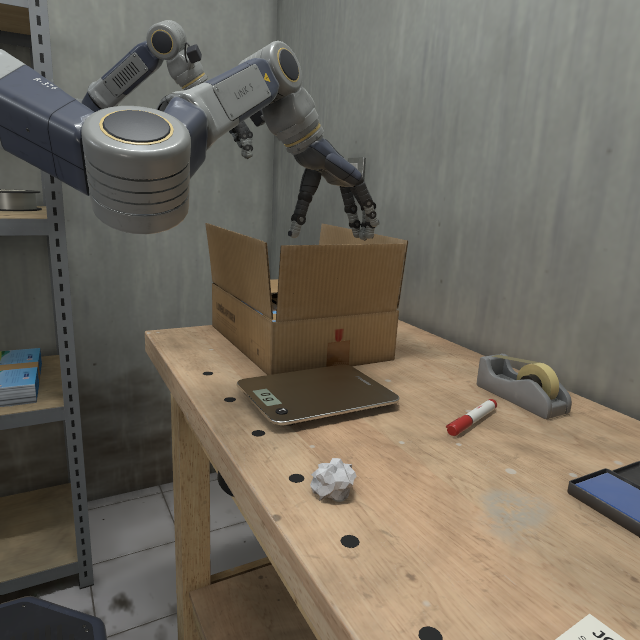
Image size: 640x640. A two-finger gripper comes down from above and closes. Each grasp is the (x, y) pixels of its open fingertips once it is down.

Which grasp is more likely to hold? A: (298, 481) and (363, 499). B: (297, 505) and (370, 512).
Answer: A

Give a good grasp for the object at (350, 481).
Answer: [[301, 484], [364, 489]]

